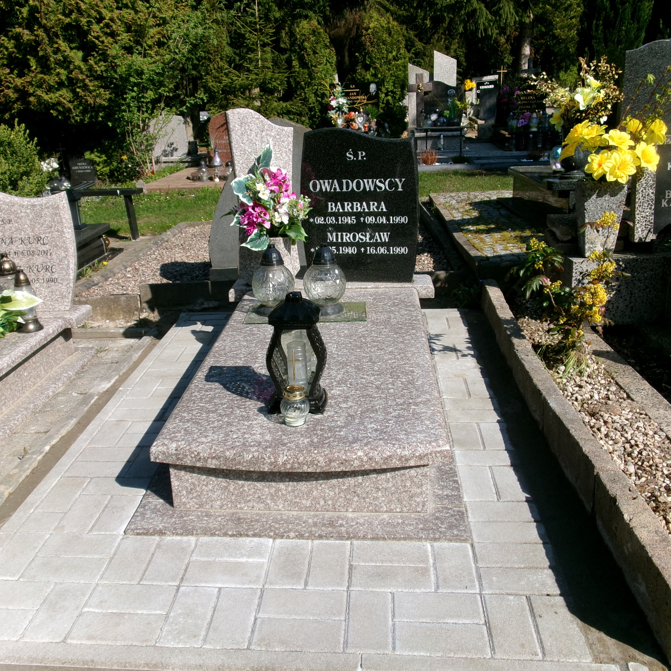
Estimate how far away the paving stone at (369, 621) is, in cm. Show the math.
Edges: (369, 591), (369, 652)
Actual size: about 13.5 cm
Size in the image = 652 - 591 = 61 px
Focal length: about 720 px
Depth = focal length * actual size / size in the image = 720 * 13.5 / 61 = 159.3 cm
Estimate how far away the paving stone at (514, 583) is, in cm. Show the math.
Edges: (481, 580), (556, 582)
Actual size: about 18.1 cm
Size in the image = sqrt((556 - 481)^2 + (582 - 580)^2) = 75 px
Depth = focal length * actual size / size in the image = 720 * 18.1 / 75 = 173.8 cm
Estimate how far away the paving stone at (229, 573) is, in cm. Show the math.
Edges: (186, 573), (264, 574)
Actual size: about 19.5 cm
Size in the image = sqrt((264 - 186)^2 + (574 - 573)^2) = 78 px
Depth = focal length * actual size / size in the image = 720 * 19.5 / 78 = 180.0 cm
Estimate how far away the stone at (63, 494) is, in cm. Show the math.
Edges: (37, 507), (88, 478)
Actual size: about 17.8 cm
Size in the image = sqrt((88 - 37)^2 + (507 - 478)^2) = 59 px
Depth = focal length * actual size / size in the image = 720 * 17.8 / 59 = 217.2 cm
